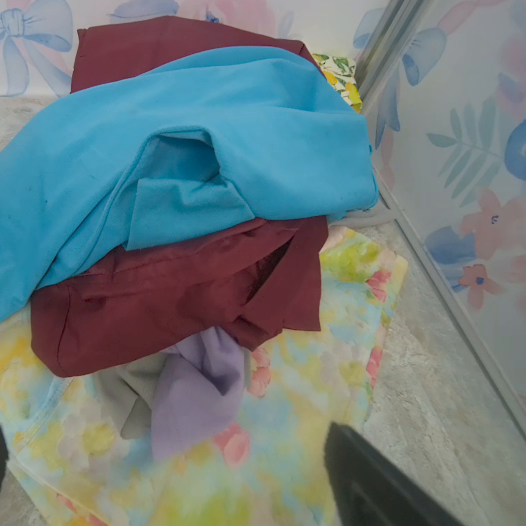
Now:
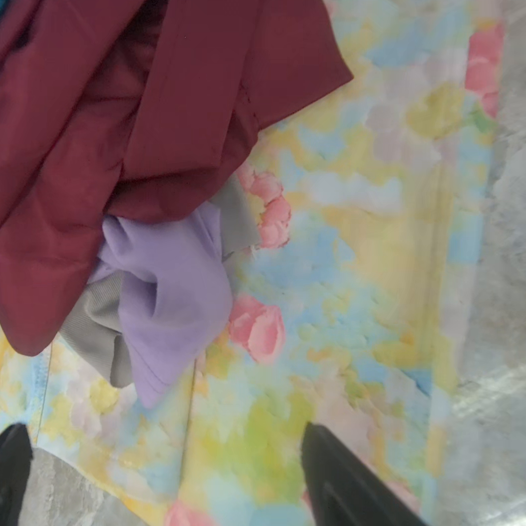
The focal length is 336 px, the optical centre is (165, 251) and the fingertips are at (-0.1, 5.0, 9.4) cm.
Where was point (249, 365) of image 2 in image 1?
[220, 464]
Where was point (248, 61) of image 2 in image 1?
[290, 293]
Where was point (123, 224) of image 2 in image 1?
[222, 335]
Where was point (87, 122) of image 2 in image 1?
[240, 278]
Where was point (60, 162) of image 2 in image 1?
[220, 287]
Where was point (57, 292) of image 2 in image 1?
[139, 345]
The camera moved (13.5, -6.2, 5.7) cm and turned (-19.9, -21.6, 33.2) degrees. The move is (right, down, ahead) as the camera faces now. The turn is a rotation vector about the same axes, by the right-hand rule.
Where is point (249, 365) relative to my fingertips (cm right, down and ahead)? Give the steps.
Same point in image 1: (220, 464)
Lens distortion: small
Without the rotation = (220, 464) rotated by (19.9, 21.6, -33.2) degrees = (431, 252)
Parallax in x = 431 - 249 = 182 px
Pixels from centre = 431 - 165 = 266 px
Depth = (focal length * move right - pixels from centre * move ahead) / parallax = (336 * 13.5 - 266 * 5.7) / 182 = (4536 - 1516.2) / 182 = 3019.8 / 182 = 16.6 cm
Right of the camera ~ 4.2 cm
Down from the camera ~ 5.3 cm
From the fingertips = (right, down, depth) - fingertips = (4.2, 5.3, 16.6) - (-0.1, 5.0, 9.4) = (4.3, 0.3, 7.2) cm
Between the fingers? no
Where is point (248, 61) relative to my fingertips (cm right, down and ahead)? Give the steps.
Same point in image 1: (290, 293)
Lens distortion: small
Without the rotation = (290, 293) rotated by (19.9, 21.6, -33.2) degrees = (440, 28)
Parallax in x = 440 - 248 = 192 px
Pixels from centre = 440 - 165 = 275 px
Depth = (focal length * move right - pixels from centre * move ahead) / parallax = (336 * 13.5 - 275 * 5.7) / 192 = (4536 - 1567.5) / 192 = 2968.5 / 192 = 15.5 cm
Right of the camera ~ 3.9 cm
Down from the camera ~ -8.3 cm
From the fingertips = (right, down, depth) - fingertips = (3.9, -8.3, 15.5) - (-0.1, 5.0, 9.4) = (4.0, -13.3, 6.1) cm
Between the fingers? no
